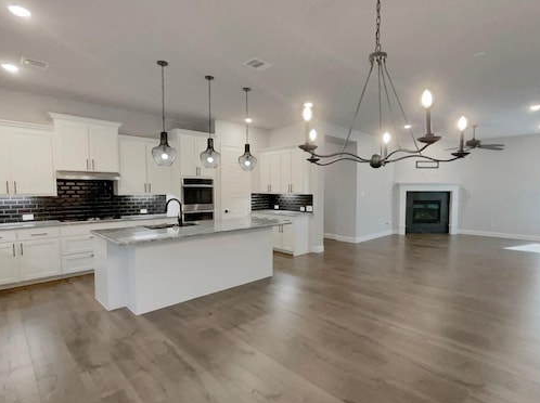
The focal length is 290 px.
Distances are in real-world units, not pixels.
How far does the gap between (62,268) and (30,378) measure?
9.02 ft

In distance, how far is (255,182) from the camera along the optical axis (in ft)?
23.9

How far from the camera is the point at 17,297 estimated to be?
13.6 ft

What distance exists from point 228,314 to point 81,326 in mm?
1494

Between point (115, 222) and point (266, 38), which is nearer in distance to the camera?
point (266, 38)

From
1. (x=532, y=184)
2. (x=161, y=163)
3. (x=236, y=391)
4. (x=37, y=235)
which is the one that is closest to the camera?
(x=236, y=391)

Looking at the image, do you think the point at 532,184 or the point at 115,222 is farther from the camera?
the point at 532,184

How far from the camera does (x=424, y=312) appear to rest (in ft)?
10.8

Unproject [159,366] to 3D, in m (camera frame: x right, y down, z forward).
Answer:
(-0.88, 1.34, 2.44)

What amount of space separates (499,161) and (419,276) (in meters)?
5.91

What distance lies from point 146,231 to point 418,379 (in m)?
3.33

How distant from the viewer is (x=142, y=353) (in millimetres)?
2651

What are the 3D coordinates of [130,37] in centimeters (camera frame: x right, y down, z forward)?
(-136, -162, 305)

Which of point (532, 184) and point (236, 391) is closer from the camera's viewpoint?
point (236, 391)

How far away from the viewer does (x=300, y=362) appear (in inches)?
95.1

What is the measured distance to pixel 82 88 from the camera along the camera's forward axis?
457 centimetres

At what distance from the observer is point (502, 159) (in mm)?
7993

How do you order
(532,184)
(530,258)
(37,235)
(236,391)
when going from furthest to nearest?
(532,184) → (530,258) → (37,235) → (236,391)

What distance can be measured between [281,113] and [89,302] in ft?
14.1

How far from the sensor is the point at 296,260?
19.3 ft

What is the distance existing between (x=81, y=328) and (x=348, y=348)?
2.70m

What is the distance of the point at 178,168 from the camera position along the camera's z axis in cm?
590

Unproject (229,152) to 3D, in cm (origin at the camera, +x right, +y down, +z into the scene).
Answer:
(-85, -106, 649)
